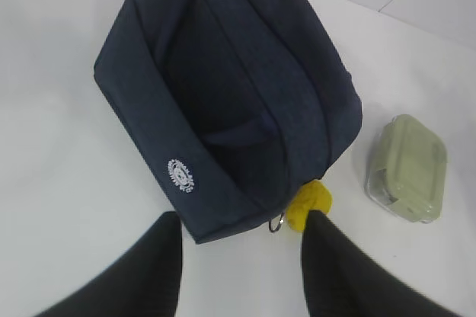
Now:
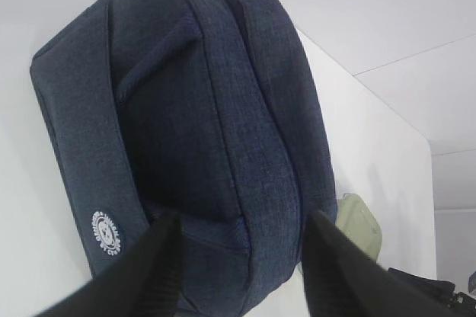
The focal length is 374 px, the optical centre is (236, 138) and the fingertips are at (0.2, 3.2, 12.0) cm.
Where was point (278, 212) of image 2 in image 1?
[297, 101]
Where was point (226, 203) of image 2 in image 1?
[251, 102]
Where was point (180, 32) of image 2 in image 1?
out of view
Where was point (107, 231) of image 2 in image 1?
[181, 173]
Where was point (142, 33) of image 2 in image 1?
[159, 5]
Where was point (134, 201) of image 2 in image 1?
[192, 136]
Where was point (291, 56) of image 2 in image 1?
out of view
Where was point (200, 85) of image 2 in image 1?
[209, 23]
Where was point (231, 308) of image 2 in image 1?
[282, 189]
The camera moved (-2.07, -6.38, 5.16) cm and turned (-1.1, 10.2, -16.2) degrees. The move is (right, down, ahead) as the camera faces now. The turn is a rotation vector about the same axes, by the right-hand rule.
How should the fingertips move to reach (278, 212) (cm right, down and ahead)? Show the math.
Match in image 1: (297, 101)
Lens distortion: small
Without the rotation = (297, 101) rotated by (1.1, -10.2, 16.2) degrees = (240, 103)
Disparity in y = 103 - 212 = -109 px
Pixels from centre = 103 - 138 = -35 px
Depth = (focal length * move down - pixels from centre * move ahead) / disparity = (374 * (-6.38) - (-35) * 5.16) / (-109) = (-2386.12 - (-180.6)) / (-109) = -2205.52 / (-109) = 20.2 cm
Right of the camera = (x - centre x) * depth / focal length = (278 - 236) * 20.2 / 374 = 2.3 cm
Down from the camera = (y - centre y) * depth / focal length = (212 - 138) * 20.2 / 374 = 4.0 cm
Offset = (right, down, depth) - fingertips = (2.3, 4.0, 20.2) - (0.2, 3.2, 12.0) = (2.1, 0.8, 8.2) cm
Between the fingers? no
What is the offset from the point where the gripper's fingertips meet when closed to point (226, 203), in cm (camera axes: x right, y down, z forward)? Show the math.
Match in image 1: (251, 102)
Lens distortion: small
Without the rotation = (251, 102) rotated by (1.1, -10.2, 16.2) degrees = (196, 91)
Disparity in y = 91 - 203 = -112 px
Pixels from centre = 91 - 138 = -47 px
Depth = (focal length * move down - pixels from centre * move ahead) / disparity = (374 * (-6.38) - (-47) * 5.16) / (-112) = (-2386.12 - (-242.52)) / (-112) = -2143.6 / (-112) = 19.1 cm
Right of the camera = (x - centre x) * depth / focal length = (226 - 236) * 19.1 / 374 = -0.5 cm
Down from the camera = (y - centre y) * depth / focal length = (203 - 138) * 19.1 / 374 = 3.3 cm
Offset = (right, down, depth) - fingertips = (-0.5, 3.3, 19.1) - (0.2, 3.2, 12.0) = (-0.7, 0.1, 7.1) cm
Between the fingers? no
